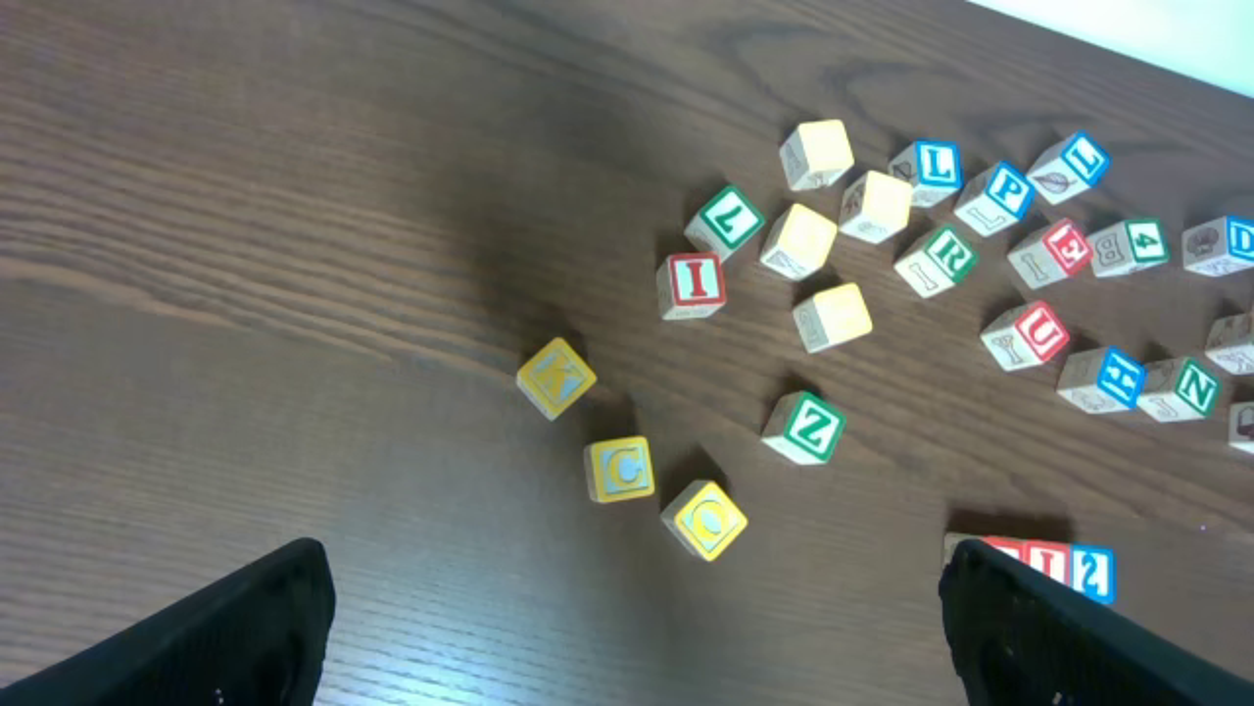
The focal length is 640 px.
(1) Based on the photo, is the yellow cube @ x=555, y=379 too wide to grip with fingers that open to 0.02 metres?
Solution: yes
(2) Please state how far the yellow cube @ x=555, y=379 has to travel left/right, up/down and forward/back, in directions relative to the camera, to get to the yellow block @ x=616, y=461.
Solution: 0.031 metres to the right / 0.042 metres down / 0.002 metres back
(3) Looking at the gripper camera image, is the yellow block @ x=616, y=461 narrower than 0.02 metres?
Solution: no
